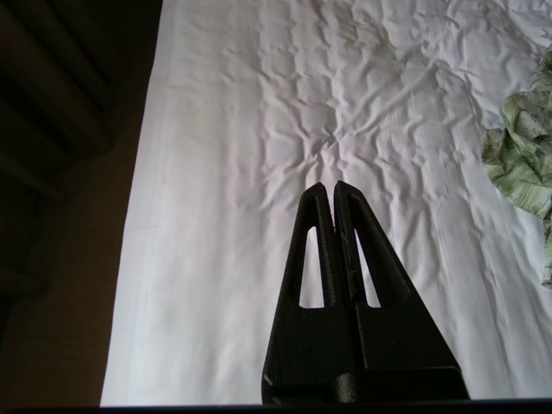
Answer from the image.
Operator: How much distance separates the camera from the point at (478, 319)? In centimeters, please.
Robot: It's roughly 47.8 centimeters from the lens.
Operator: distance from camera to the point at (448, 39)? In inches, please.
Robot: Approximately 27.0 inches.
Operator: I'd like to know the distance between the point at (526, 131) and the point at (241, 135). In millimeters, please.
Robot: Looks like 454 millimeters.
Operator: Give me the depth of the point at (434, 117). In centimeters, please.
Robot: 61.9 centimeters from the camera.
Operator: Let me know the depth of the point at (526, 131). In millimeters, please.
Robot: Its depth is about 546 millimeters.
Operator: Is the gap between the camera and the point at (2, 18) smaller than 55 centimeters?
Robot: no
